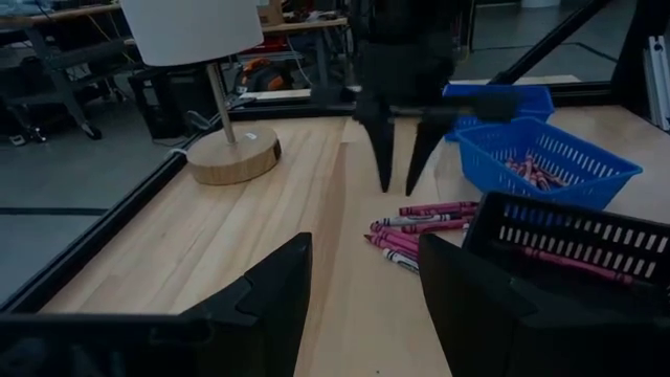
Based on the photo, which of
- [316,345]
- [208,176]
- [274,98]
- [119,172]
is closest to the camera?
[316,345]

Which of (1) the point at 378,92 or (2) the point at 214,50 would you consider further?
(2) the point at 214,50

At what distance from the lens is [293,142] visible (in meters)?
0.578

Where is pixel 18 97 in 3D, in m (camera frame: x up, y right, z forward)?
(0.823, -2.809, 2.960)

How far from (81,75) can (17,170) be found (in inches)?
43.07

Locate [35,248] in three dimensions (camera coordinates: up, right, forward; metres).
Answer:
(-0.307, -1.616, 1.794)

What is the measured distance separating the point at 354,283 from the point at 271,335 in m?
0.257

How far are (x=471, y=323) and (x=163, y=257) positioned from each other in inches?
14.42

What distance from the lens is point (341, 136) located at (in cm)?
57.9

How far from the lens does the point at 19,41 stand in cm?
291.1

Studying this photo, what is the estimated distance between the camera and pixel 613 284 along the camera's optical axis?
27.9cm

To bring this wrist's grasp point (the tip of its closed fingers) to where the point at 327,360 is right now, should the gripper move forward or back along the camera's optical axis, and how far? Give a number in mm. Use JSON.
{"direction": "forward", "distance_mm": 141}

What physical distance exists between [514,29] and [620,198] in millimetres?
4367

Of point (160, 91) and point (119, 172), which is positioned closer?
point (119, 172)

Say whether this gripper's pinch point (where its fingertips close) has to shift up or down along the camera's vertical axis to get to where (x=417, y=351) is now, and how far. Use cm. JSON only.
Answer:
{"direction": "down", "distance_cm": 9.9}

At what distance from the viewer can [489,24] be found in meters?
4.060

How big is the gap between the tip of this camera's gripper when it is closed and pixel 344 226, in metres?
0.271

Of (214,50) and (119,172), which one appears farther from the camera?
(119,172)

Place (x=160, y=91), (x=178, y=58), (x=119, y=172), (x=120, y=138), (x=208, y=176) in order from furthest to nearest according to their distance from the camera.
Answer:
(x=120, y=138)
(x=160, y=91)
(x=119, y=172)
(x=208, y=176)
(x=178, y=58)

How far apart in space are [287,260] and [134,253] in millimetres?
366

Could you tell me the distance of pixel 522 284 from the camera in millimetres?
71

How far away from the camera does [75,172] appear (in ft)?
8.365

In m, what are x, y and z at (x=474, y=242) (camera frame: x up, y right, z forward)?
(-0.043, 0.115, 0.282)

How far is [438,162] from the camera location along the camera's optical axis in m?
0.475

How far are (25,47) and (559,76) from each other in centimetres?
402.7

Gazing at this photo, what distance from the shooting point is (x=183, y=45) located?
15.03 inches

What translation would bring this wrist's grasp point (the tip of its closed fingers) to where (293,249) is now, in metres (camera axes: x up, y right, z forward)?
(0.003, -0.022, -0.018)
